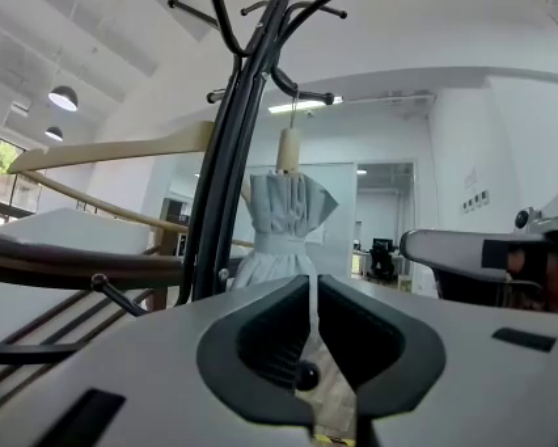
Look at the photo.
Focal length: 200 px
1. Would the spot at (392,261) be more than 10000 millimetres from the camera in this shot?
no
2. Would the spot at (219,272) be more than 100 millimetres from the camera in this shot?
yes
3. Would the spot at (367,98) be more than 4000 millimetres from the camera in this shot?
no
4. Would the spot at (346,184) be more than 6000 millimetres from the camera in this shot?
no
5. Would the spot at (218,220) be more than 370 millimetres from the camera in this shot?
no
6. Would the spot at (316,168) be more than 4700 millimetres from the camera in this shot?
no
